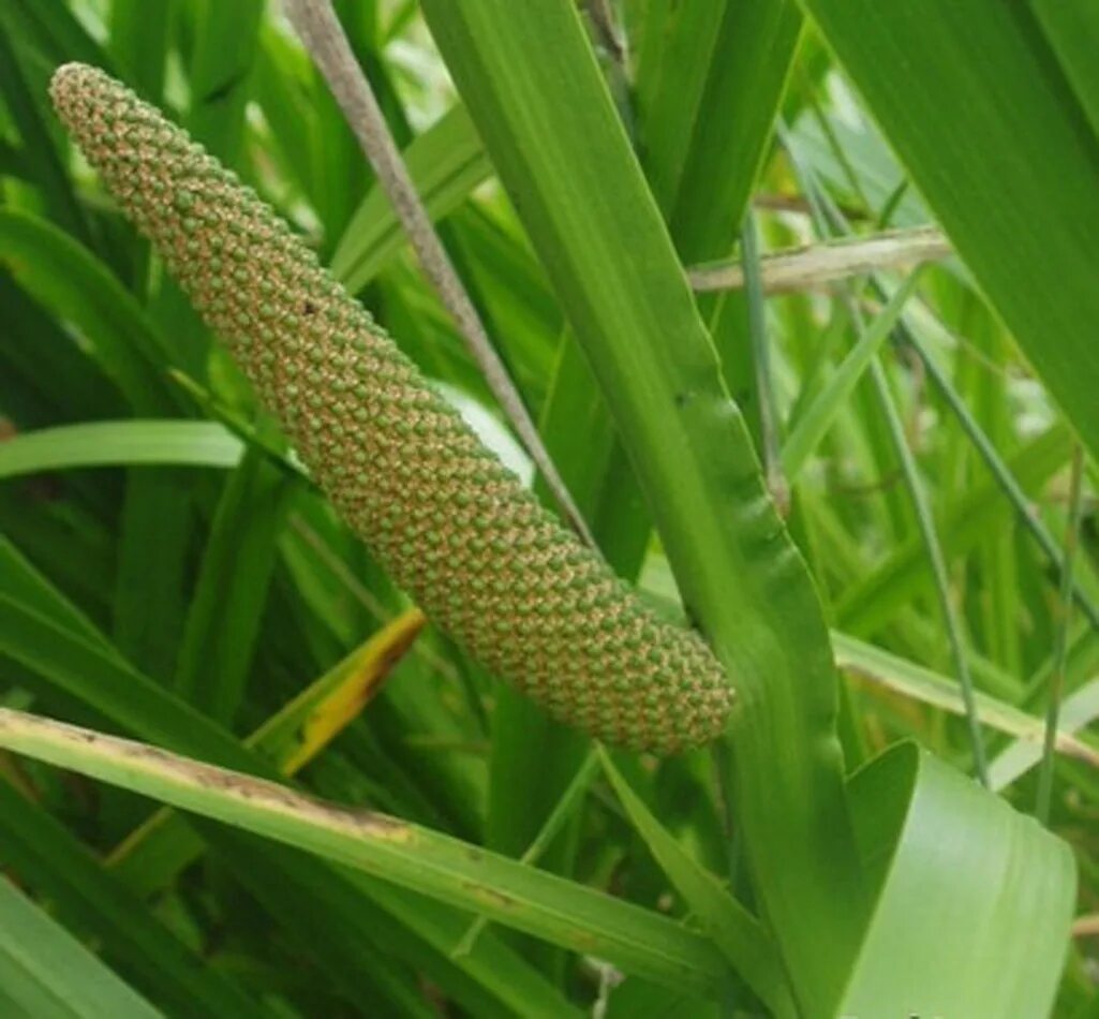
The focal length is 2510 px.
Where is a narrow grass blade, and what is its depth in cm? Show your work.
Location: (1060, 640)
Edge pixels: (1044, 823), (1081, 449)
Apparent span = √((1081 − 1044)² + (823 − 449)²) = 376 px
Real span ≈ 5.0 cm
Distance from the camera = focal length × real span ÷ apparent span = 2510 × 5.0 ÷ 376 = 33.4 cm
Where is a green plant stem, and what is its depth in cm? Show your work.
Location: (762, 364)
Edge pixels: (747, 212), (783, 516)
Apparent span = √((783 − 747)² + (516 − 212)²) = 306 px
Real span ≈ 4.0 cm
Distance from the camera = focal length × real span ÷ apparent span = 2510 × 4.0 ÷ 306 = 32.8 cm
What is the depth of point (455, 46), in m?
0.26
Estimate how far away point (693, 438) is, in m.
0.27
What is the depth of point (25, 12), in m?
0.40
